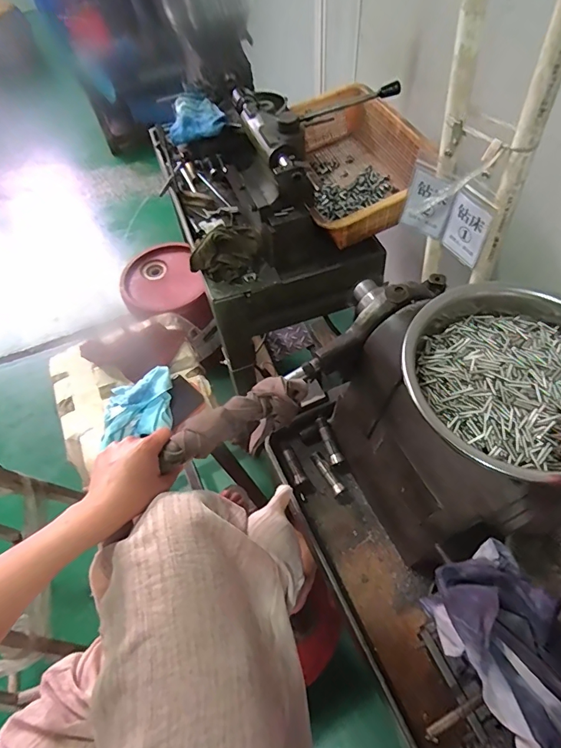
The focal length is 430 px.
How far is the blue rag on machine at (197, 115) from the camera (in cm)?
81.3
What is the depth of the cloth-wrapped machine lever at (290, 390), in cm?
46.6
